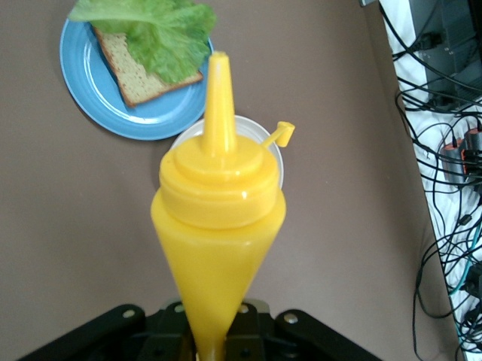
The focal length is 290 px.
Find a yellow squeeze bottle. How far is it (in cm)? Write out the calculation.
Location: (218, 208)
Endpoints: (160, 184), (276, 234)
Apparent span = √((276 - 160)² + (234 - 184)²) = 126 px
Actual span ≈ 3.7 cm
Distance from the camera = focal length × actual span / apparent span = 290 × 3.7 / 126 = 8.5 cm
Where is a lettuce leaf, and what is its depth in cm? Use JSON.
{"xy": [166, 31], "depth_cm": 36.3}
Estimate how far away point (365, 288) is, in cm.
66.8
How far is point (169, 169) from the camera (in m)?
0.083
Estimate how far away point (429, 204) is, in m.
0.681
